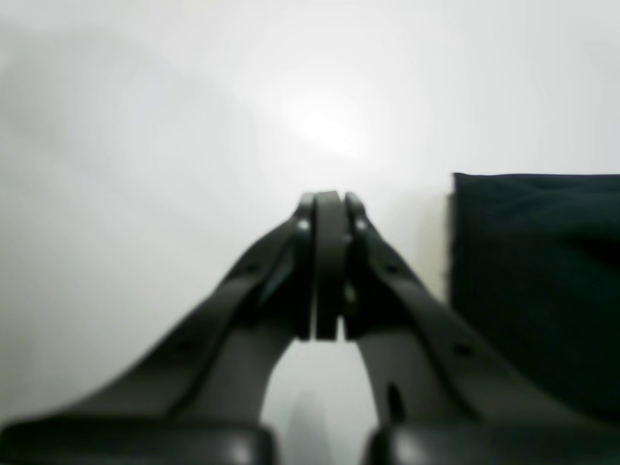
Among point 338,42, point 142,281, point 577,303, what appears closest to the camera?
point 577,303

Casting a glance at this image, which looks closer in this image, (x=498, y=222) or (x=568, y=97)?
(x=498, y=222)

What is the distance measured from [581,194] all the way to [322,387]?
0.17m

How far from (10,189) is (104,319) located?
11.1cm

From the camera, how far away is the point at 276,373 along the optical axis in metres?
0.18

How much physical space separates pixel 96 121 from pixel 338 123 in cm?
16.3

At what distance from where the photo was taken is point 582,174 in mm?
203

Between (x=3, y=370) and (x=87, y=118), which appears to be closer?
(x=3, y=370)

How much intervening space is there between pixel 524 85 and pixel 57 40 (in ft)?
1.13

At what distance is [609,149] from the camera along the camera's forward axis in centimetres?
22.4

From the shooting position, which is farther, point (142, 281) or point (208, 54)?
point (208, 54)

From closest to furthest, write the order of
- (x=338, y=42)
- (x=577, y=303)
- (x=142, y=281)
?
(x=577, y=303), (x=142, y=281), (x=338, y=42)

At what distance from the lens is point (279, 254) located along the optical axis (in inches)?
3.57

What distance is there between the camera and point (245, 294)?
0.08 meters

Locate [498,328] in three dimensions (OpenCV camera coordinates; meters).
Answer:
(0.093, 0.047, 0.168)

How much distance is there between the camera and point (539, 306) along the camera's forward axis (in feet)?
0.54

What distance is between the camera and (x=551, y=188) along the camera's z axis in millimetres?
192

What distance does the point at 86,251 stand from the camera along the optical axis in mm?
211

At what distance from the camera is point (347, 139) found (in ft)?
0.76

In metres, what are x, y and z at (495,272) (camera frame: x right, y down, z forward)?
(0.094, 0.020, 0.173)

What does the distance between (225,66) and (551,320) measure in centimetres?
25.4

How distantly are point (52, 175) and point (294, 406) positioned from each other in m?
0.21

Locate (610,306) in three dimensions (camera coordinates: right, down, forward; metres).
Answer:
(0.143, 0.035, 0.159)
